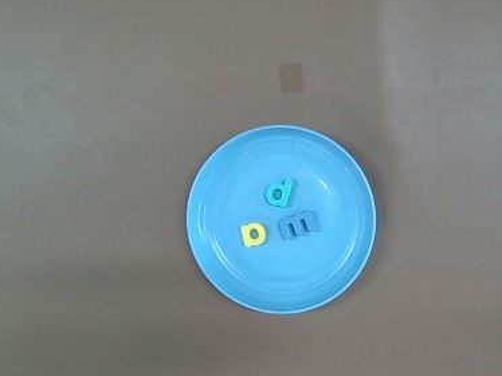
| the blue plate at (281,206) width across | 8 in |
